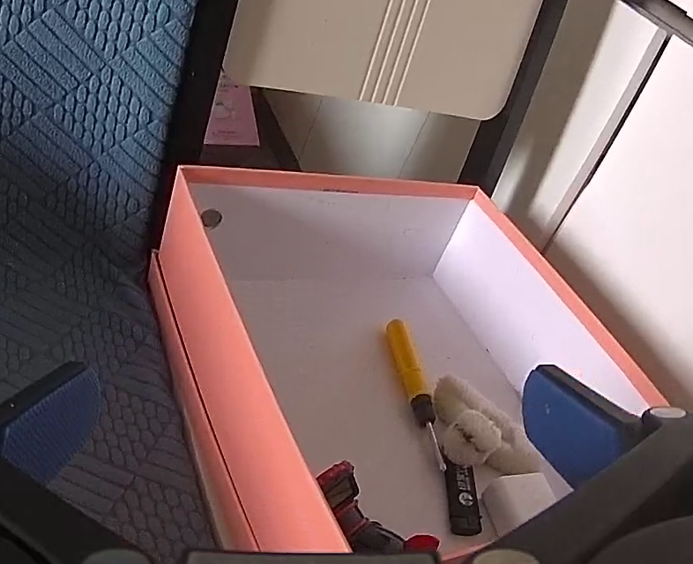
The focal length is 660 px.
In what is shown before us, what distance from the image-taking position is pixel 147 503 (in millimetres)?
393

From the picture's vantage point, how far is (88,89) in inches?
17.78

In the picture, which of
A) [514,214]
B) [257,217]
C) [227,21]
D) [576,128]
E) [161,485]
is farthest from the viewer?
[514,214]

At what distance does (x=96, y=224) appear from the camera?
0.522m

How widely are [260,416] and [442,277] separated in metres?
0.380

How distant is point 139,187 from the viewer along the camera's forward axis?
50.9cm

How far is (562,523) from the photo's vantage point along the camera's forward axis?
72 mm

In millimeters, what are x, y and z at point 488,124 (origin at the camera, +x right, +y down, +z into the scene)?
(147, -158, 652)

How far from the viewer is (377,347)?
0.591 meters

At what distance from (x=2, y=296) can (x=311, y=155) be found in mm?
991

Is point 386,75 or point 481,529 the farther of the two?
point 386,75

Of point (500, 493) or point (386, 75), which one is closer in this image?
point (500, 493)

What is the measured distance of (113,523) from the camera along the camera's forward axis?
37.1 cm

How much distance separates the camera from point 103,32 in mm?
429

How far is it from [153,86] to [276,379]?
0.245 m

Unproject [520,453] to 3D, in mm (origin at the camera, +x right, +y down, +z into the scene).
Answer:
(140, 139, 507)

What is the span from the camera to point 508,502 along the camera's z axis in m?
0.466

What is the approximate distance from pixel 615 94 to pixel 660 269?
0.640 ft

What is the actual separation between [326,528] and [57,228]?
1.173 feet

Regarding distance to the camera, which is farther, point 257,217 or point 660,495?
point 257,217

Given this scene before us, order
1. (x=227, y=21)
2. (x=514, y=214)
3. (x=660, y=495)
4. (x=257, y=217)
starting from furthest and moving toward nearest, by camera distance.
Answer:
1. (x=514, y=214)
2. (x=257, y=217)
3. (x=227, y=21)
4. (x=660, y=495)

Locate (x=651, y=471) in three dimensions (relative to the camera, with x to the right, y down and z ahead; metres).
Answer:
(0.042, 0.027, 0.081)

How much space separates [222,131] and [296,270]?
2.798 feet
